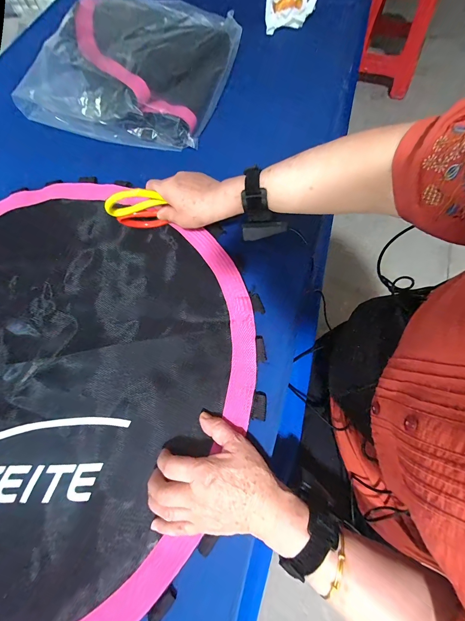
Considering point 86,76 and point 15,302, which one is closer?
point 15,302

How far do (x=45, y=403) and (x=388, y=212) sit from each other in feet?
1.757

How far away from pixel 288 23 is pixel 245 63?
15.6cm

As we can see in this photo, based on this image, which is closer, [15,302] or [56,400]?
[56,400]

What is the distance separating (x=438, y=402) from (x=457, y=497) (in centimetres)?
6.0

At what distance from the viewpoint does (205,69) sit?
1.994ft

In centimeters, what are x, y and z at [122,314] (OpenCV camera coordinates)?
(-18.1, 0.7, 44.7)

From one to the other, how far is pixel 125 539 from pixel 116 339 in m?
0.259

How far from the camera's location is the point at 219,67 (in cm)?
63.1

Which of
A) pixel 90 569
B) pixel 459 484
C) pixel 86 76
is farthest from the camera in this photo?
pixel 86 76

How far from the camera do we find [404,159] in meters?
0.266

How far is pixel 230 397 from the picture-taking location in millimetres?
387

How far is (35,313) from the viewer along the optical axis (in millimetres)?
454

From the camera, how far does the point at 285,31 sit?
698 mm

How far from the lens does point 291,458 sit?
0.413 m

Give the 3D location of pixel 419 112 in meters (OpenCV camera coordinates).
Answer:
(1.159, -1.226, 1.648)

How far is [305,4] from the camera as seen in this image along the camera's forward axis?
690 mm

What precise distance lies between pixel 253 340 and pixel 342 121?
79.0 cm

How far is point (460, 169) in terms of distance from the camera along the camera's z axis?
0.224 meters

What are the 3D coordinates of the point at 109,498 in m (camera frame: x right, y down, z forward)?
(-0.162, 0.246, 0.364)

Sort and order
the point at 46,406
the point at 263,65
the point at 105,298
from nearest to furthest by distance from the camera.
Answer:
the point at 46,406 → the point at 105,298 → the point at 263,65

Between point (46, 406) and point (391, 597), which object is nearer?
point (391, 597)

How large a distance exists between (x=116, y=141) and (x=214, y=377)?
0.550 metres
